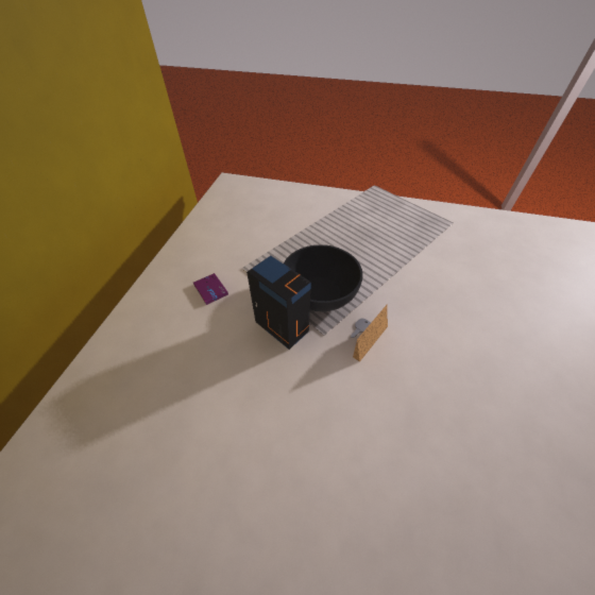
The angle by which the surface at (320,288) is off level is 0°.
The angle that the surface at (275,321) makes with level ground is 90°.
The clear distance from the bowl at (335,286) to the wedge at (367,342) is 5cm.
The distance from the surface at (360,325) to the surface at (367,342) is 5cm.
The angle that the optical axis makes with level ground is 50°.
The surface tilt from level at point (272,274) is 0°.
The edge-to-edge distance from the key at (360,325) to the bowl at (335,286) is 3cm.
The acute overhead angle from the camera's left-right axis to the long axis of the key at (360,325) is 45°.
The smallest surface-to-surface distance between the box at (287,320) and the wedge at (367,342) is 8cm.
